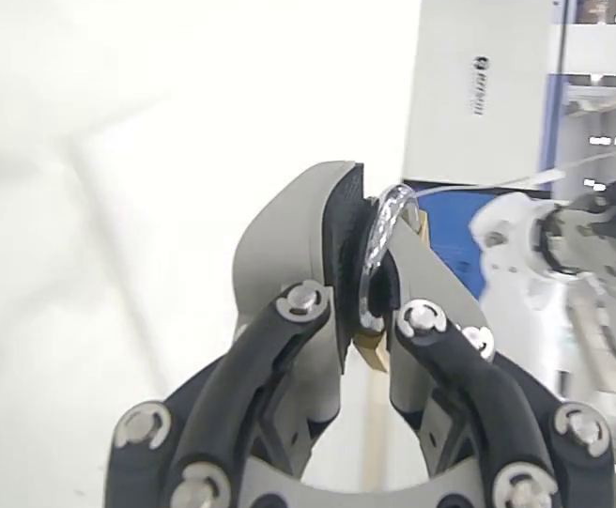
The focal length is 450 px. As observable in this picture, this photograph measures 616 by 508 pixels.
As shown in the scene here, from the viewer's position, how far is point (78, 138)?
17.9cm

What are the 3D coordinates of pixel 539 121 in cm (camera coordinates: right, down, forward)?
(156.9, -89.3, 280.3)

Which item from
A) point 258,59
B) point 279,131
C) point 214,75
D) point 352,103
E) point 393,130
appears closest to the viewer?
point 214,75

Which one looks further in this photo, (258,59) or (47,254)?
(258,59)

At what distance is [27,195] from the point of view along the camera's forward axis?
0.547ft

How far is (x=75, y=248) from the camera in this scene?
191mm

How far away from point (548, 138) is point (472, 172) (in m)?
0.568

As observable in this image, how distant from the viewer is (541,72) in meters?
2.717

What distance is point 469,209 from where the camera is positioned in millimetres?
3116

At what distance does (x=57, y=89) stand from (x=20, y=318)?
84 millimetres

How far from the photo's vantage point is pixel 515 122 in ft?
9.420

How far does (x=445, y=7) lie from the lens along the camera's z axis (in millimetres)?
2865

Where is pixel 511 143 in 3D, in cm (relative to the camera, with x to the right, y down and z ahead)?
(140.9, -76.4, 291.6)

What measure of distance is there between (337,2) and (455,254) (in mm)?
3044

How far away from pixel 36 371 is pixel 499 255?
422 mm

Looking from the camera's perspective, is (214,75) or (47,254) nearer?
(47,254)

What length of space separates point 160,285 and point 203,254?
0.035 meters

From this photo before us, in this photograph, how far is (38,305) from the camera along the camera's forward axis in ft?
0.596

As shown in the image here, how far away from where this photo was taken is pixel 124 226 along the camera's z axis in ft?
0.692

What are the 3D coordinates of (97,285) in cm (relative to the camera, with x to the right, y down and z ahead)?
(-8.9, 1.3, 20.6)

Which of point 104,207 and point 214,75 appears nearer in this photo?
point 104,207

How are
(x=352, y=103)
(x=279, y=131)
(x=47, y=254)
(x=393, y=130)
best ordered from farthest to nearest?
(x=393, y=130) > (x=352, y=103) > (x=279, y=131) > (x=47, y=254)

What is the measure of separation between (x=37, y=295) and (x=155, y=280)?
0.207ft
